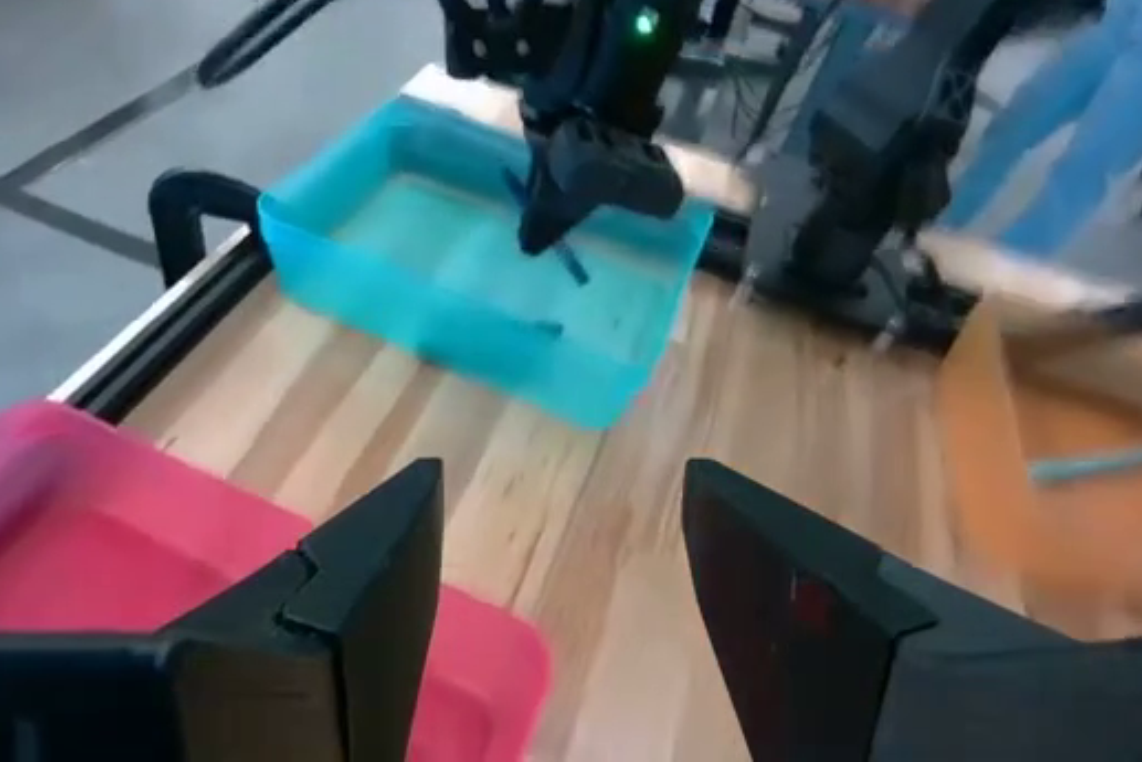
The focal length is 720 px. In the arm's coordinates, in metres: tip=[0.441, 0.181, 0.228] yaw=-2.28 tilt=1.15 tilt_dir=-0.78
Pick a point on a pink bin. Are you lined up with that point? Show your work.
Pink bin: pixel (56, 504)
Where the gripper would land if it went straight down: below the picture
Error right in the picture ~ -0.201 m
Error up in the picture ~ 0.134 m
Picture right, in the arm's axes = (cos(yaw), sin(yaw)) = (cos(-2.28), sin(-2.28)) = (-0.651, -0.759)
Picture up, in the arm's axes = (-sin(yaw), cos(yaw)) = (0.759, -0.651)
Move = error right * picture right + error up * picture up = -0.201 * (-0.651, -0.759) + 0.134 * (0.759, -0.651) = (0.233, 0.065) m
Goal = tip + move = (0.441, 0.181) + (0.233, 0.065) = (0.674, 0.246) m
Length of the move = sqrt(0.233**2 + 0.065**2) = 0.242 m
Lined up (within 0.02 m)? 0.242 >= 0.02, so no
